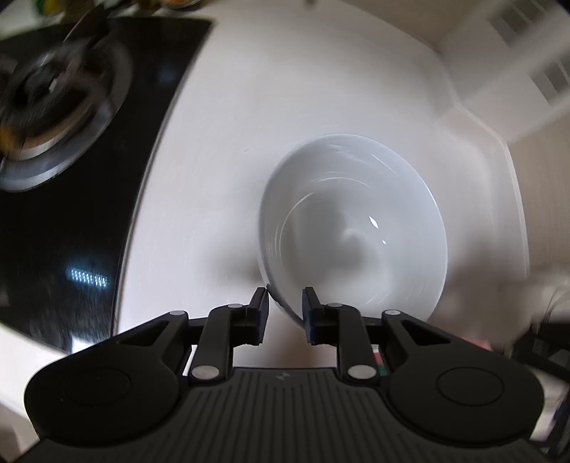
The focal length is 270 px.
Query: I want to know how far point 390,389 is from the camera. Report lengths in m. Roughly is fine.
Result: Point 390,389 has a depth from the camera of 0.05 meters.
Query: Depth-wise, how much farther is point 227,110 than point 183,249 in m? Roughly is fine.
Result: Taking point 183,249 as the reference, point 227,110 is farther away by 0.04 meters.
Query: I'd like to know the distance between point 97,145 and point 231,294. Report lengths in m. Roughly is fine.
Result: The estimated distance from point 231,294 to point 97,145 is 0.18 meters.
Query: i need the depth for point 97,145
Report lengths in m. Roughly is fine.
Result: Point 97,145 has a depth from the camera of 0.18 meters.
Query: Please report the distance between the lens and point 231,294. Report lengths in m. Roughly is fine.
Result: The z-distance from the camera to point 231,294 is 0.20 meters.
Query: Say the depth of point 200,107. Report lengths in m. Roughly is fine.
Result: The range from the camera to point 200,107 is 0.23 meters.
Query: Please tell me the depth of point 328,205 as seen from the camera. Report lengths in m. Roughly is fine.
Result: The depth of point 328,205 is 0.19 meters.
Query: Compute the norm of the vector from point 200,107 to point 390,389. Report lengths in m. Roughly is fine.
Result: The distance of point 200,107 from point 390,389 is about 0.26 meters.
